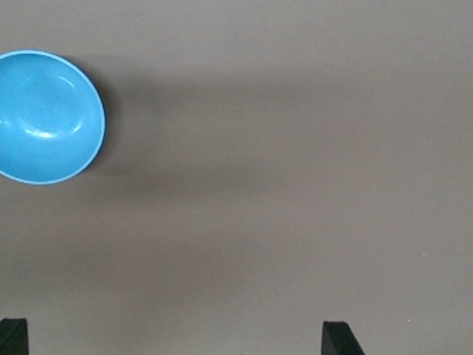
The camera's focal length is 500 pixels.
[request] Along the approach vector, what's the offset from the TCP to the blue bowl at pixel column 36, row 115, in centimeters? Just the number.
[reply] 36.9
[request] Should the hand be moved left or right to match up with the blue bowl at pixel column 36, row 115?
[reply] left
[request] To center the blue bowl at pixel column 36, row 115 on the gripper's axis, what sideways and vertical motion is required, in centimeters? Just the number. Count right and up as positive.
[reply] [-17.4, 6.0]
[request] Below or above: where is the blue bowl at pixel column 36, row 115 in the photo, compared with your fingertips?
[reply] above
